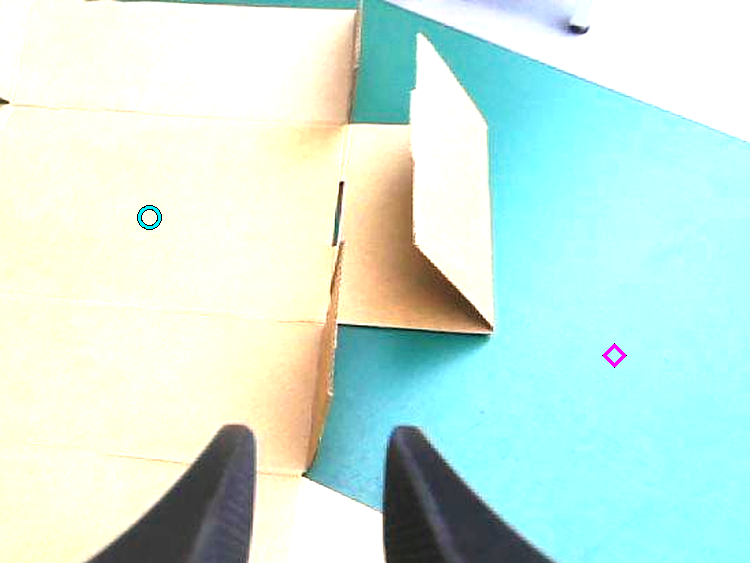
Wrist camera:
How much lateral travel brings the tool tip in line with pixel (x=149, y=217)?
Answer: left 11.6 centimetres
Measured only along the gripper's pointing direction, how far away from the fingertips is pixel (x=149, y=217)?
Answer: roughly 36.0 centimetres
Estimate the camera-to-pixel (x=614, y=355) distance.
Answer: roughly 40.5 centimetres
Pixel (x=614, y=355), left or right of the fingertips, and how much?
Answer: right 17.8 centimetres
